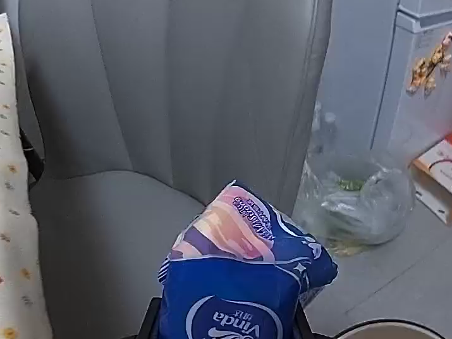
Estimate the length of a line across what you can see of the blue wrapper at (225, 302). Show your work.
True span ≈ 4.0 cm
Edges: (159, 275), (291, 329)
Span in the image = √((291 − 159)² + (329 − 275)²) = 143 px
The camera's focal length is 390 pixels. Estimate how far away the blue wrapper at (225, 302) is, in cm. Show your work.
Depth = focal length × true span / span in the image = 390 × 4.0 / 143 = 10.9 cm
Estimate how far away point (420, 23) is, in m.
0.684
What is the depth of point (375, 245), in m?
1.018
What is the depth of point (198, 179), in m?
0.555
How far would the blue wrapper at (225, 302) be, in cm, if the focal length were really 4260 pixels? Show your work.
Depth = focal length × true span / span in the image = 4260 × 4.0 / 143 = 119.2 cm
